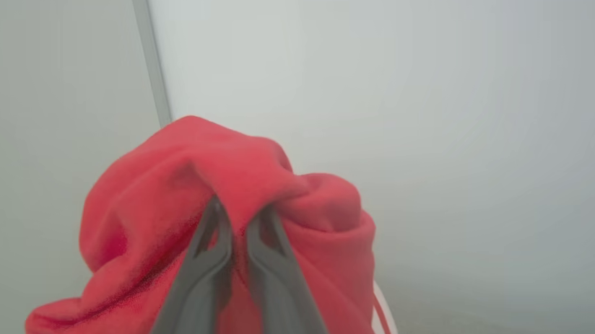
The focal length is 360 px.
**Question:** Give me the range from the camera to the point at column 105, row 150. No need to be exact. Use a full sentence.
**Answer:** Along the camera's viewing axis, the point at column 105, row 150 is 19 inches out.

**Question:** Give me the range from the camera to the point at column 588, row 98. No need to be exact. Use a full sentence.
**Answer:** Along the camera's viewing axis, the point at column 588, row 98 is 16 inches out.

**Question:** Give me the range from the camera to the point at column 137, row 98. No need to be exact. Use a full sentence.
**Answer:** Along the camera's viewing axis, the point at column 137, row 98 is 21 inches out.

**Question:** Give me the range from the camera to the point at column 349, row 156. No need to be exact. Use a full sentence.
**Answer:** Along the camera's viewing axis, the point at column 349, row 156 is 21 inches out.

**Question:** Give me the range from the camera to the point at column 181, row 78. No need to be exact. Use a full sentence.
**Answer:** Along the camera's viewing axis, the point at column 181, row 78 is 23 inches out.

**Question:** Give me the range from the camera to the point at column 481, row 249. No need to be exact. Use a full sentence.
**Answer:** Along the camera's viewing axis, the point at column 481, row 249 is 20 inches out.

